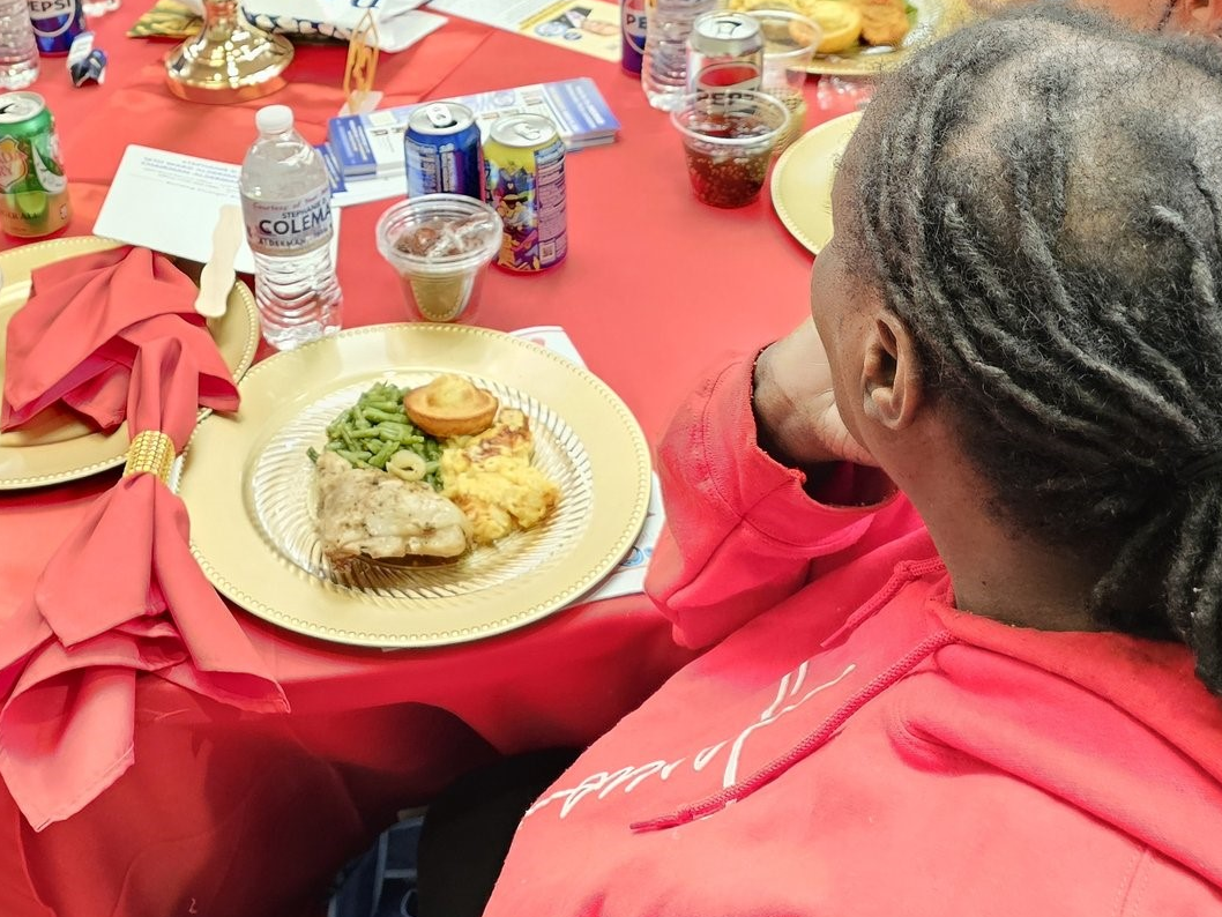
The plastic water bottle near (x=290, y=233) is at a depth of 1.84 metres.
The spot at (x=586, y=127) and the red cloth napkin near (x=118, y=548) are 0.70 metres apart.
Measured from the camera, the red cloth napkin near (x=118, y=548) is 1.61 metres away.
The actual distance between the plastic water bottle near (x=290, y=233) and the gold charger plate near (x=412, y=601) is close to 0.35 metres.
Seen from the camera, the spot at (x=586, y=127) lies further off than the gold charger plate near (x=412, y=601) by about 0.50 metres.
